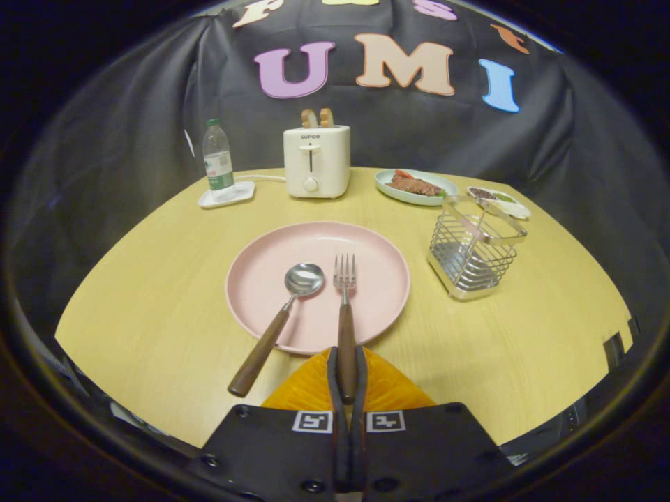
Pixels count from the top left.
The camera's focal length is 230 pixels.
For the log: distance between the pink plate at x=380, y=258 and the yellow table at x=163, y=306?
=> 0.31 meters
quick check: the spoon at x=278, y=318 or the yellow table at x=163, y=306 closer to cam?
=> The spoon
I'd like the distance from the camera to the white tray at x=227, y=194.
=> 0.49 meters
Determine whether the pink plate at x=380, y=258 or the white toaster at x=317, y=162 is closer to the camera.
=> The pink plate
